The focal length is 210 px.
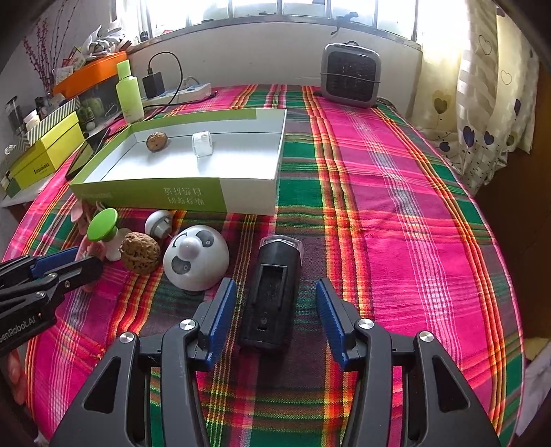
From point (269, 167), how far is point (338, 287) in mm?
131

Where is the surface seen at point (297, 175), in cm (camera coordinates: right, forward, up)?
(2.2, 19.5, 5.3)

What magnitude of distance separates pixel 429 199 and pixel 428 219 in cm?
3.3

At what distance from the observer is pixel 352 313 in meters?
0.084

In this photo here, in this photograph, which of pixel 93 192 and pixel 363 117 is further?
pixel 363 117

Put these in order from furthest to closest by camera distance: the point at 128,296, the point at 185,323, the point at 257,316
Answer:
1. the point at 128,296
2. the point at 257,316
3. the point at 185,323

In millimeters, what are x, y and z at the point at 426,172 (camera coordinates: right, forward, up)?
(195, 211, 75)

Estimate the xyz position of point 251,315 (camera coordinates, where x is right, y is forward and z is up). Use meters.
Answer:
(-0.011, 0.098, -0.042)

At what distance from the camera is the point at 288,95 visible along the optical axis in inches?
15.28

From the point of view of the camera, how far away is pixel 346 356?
64 mm

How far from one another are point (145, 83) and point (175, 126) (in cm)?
31.8

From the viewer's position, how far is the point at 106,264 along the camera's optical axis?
0.442 ft

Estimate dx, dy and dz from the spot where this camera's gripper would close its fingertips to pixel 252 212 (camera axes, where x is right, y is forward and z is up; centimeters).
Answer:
(-1.7, 3.1, 5.1)

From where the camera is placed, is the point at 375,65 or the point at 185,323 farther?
the point at 375,65

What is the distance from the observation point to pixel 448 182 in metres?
0.200

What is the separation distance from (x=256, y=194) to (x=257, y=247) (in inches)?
1.45

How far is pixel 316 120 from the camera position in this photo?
28.2 centimetres

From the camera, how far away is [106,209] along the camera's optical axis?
0.439 feet

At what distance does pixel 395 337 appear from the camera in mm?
68

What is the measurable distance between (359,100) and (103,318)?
48.9 cm

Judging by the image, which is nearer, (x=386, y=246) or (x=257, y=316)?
(x=257, y=316)

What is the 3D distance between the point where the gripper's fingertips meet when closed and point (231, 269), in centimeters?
3.1

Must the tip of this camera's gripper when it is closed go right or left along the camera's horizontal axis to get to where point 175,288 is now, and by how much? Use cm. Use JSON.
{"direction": "left", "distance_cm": 6.6}

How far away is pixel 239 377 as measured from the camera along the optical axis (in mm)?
93

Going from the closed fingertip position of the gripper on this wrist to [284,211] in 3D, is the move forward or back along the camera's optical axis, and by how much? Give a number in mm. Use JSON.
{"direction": "forward", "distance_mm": 36}

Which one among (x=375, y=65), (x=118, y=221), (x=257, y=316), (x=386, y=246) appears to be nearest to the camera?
(x=257, y=316)

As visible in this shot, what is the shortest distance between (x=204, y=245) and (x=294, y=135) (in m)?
0.194
